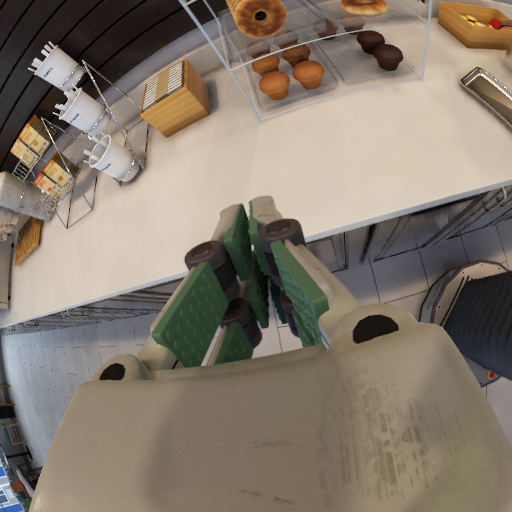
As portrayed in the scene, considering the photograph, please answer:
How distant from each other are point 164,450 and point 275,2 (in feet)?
1.738

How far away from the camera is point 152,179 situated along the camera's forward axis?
2.002ft

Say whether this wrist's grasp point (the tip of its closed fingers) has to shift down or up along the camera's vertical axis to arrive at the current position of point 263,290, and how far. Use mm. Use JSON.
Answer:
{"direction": "down", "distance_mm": 18}

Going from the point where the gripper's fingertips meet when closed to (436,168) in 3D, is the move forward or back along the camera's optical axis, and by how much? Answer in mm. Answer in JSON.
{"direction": "forward", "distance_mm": 228}

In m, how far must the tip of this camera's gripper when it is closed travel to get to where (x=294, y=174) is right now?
0.374

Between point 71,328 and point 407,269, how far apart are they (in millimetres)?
3068

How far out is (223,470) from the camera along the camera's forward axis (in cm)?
2.3

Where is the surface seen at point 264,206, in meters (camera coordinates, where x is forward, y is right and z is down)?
(0.113, 0.004, -0.023)

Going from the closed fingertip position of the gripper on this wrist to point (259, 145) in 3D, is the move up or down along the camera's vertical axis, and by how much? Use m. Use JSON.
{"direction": "up", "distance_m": 0.241}

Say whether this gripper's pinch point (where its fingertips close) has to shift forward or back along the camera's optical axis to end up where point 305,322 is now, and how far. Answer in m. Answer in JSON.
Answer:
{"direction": "back", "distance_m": 0.062}

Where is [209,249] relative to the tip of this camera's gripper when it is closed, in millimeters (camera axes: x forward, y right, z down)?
(-42, -19, -1)

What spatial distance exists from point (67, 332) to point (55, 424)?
1759 millimetres

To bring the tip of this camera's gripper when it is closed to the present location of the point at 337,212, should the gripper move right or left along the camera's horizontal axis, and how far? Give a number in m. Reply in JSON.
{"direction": "right", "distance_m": 0.143}

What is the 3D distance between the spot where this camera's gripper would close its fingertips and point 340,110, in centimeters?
48.4

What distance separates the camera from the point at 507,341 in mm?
354

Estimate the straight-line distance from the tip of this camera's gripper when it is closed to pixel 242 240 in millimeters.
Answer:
25

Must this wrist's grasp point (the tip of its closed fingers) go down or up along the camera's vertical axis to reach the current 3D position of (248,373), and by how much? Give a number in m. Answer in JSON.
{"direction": "down", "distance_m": 0.020}

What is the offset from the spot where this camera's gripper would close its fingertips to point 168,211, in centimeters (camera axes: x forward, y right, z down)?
(43.3, -21.3, -10.6)

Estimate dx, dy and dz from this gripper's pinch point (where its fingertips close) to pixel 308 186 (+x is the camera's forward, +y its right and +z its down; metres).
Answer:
(0.316, 0.097, -0.130)

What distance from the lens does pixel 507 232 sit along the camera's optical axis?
90.2 centimetres
